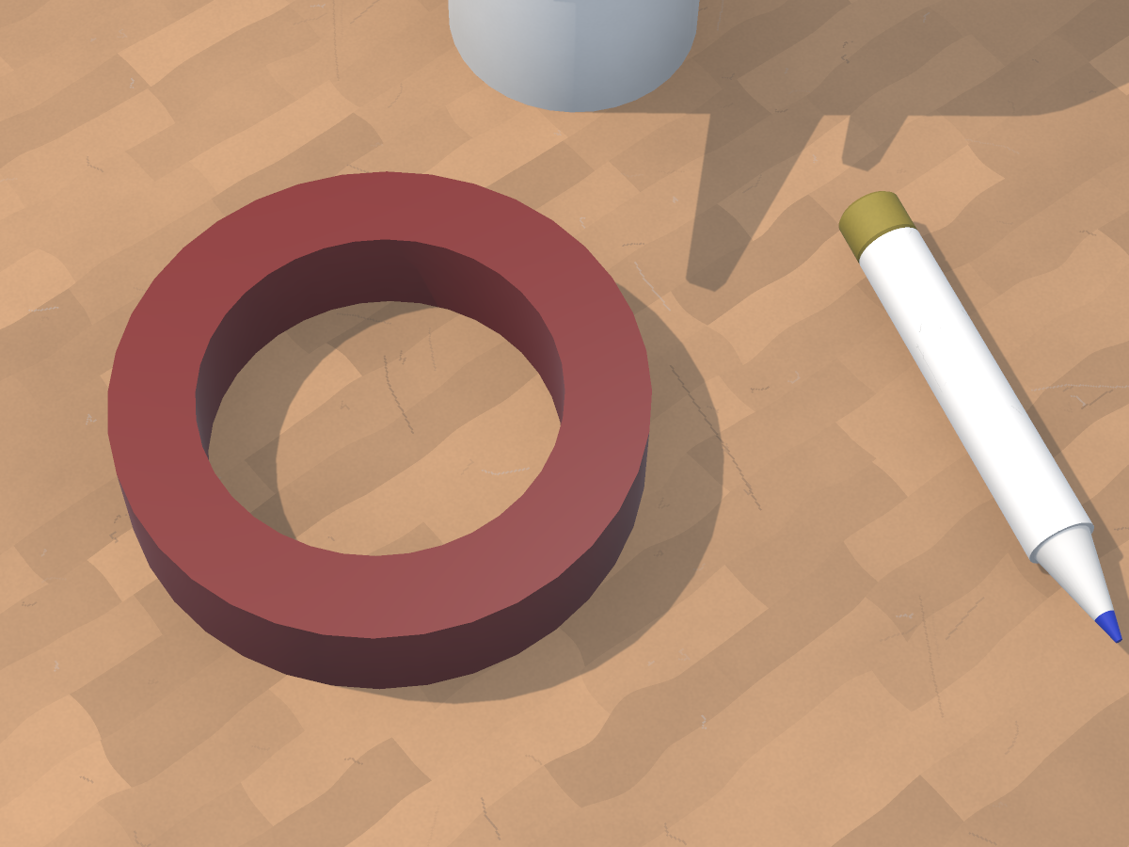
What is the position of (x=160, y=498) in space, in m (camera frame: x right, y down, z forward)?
(-0.081, 0.015, 0.475)

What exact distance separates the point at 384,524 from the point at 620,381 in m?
0.059

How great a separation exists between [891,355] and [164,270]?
0.522 ft

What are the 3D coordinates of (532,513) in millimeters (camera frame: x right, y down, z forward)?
(-6, 18, 475)

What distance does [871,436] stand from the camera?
513 millimetres

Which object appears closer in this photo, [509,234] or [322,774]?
[322,774]

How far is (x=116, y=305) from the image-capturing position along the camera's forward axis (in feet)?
1.728

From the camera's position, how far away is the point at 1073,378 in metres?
0.521

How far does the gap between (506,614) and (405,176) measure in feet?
0.349

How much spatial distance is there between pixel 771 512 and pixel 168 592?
12.7cm

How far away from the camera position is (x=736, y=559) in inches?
19.58

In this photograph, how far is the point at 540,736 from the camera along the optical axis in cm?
47.6

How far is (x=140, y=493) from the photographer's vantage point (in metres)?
0.476

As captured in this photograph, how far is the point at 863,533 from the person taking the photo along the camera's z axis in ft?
1.644

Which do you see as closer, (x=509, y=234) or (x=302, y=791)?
(x=302, y=791)

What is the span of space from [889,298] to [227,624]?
0.160 meters

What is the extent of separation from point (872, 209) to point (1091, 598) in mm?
101

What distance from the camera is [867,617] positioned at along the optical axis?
49.1 centimetres

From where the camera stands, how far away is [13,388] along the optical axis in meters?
0.516

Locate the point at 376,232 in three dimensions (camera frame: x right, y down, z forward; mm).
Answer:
(-40, -41, 509)
